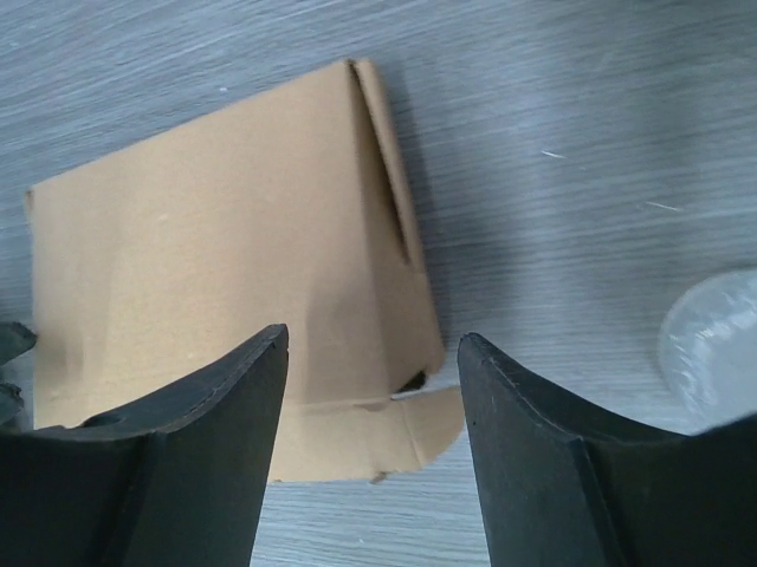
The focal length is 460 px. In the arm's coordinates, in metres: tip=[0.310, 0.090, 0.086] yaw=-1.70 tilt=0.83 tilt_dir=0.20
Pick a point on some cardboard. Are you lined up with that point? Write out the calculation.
Cardboard: pixel (261, 213)
Spot straight below the gripper: (386, 330)
Error right in the picture ≈ -0.056 m
Error up in the picture ≈ 0.041 m
Picture right, in the arm's axes = (cos(yaw), sin(yaw)) = (cos(-1.70), sin(-1.70)) = (-0.129, -0.992)
Picture up, in the arm's axes = (-sin(yaw), cos(yaw)) = (0.992, -0.129)
Move = error right × picture right + error up × picture up = -0.056 × (-0.129, -0.992) + 0.041 × (0.992, -0.129) = (0.048, 0.050) m
New position = tip + move = (0.310, 0.090) + (0.048, 0.050) = (0.358, 0.140) m
Distance to move = √(0.048² + 0.050²) = 0.069 m
Lined up (within 0.02 m)? 0.069 ≥ 0.02, so no
